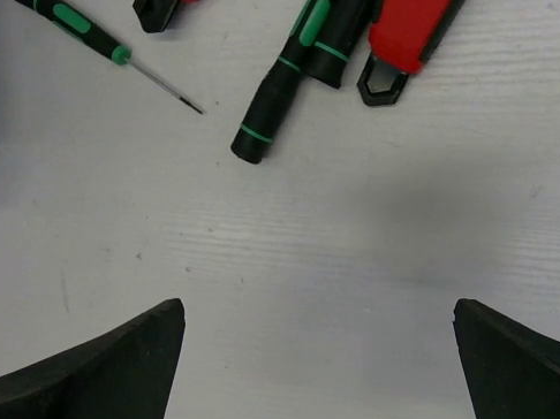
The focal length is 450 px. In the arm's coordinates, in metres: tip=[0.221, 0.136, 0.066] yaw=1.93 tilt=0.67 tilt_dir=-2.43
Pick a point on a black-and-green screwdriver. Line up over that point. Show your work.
Black-and-green screwdriver: at (67, 15)
Spot straight below the gripper: (361, 255)
Offset right in the image ≈ -0.144 m
Offset up in the image ≈ 0.118 m
Image right, in the arm's axes = (cos(yaw), sin(yaw)) = (cos(1.93), sin(1.93)) = (-0.352, 0.936)
Image up, in the arm's axes = (-sin(yaw), cos(yaw)) = (-0.936, -0.352)
Move = offset right × image right + offset up × image up = -0.144 × (-0.352, 0.936) + 0.118 × (-0.936, -0.352) = (-0.060, -0.176) m
Goal = tip + move = (0.221, 0.136) + (-0.060, -0.176) = (0.161, -0.040) m
Length of the move = √((-0.060)² + (-0.176)²) = 0.186 m
Lined up before moving (within 0.02 m)? 0.186 ≥ 0.02, so no
